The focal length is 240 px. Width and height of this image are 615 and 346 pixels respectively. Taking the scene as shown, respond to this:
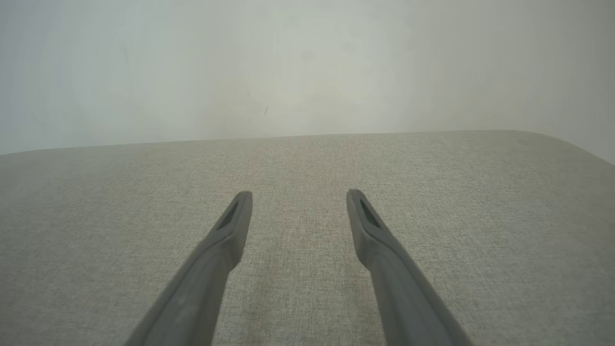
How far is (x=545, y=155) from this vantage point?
0.899 feet

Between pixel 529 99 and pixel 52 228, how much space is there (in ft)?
2.456

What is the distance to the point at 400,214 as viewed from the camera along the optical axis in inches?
7.27

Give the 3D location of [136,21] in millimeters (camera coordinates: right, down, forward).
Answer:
(-327, -321, 419)

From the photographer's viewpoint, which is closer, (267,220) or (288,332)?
(288,332)

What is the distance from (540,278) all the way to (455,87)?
438 mm

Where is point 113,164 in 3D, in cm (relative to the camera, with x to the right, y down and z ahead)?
(-24.4, -3.5, 28.2)

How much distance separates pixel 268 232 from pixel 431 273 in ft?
0.365

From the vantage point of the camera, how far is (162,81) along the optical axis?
47.7 centimetres

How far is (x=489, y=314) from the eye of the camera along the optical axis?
122 mm

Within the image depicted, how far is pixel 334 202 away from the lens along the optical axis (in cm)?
20.0

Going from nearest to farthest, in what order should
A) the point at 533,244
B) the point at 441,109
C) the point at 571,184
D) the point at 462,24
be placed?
the point at 533,244, the point at 571,184, the point at 462,24, the point at 441,109

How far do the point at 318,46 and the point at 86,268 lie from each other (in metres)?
0.459

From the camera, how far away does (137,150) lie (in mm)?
319

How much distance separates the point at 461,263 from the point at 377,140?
20.8 cm

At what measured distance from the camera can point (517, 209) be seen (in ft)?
0.610

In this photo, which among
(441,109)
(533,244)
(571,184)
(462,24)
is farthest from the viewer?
(441,109)

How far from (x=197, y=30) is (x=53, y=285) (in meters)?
0.461

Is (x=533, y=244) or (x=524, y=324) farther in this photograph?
(x=533, y=244)

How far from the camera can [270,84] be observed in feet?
1.551

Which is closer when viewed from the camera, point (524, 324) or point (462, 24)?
point (524, 324)

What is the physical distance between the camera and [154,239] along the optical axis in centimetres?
17.5

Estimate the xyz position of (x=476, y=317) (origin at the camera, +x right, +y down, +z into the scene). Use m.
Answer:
(0.087, 0.066, 0.121)
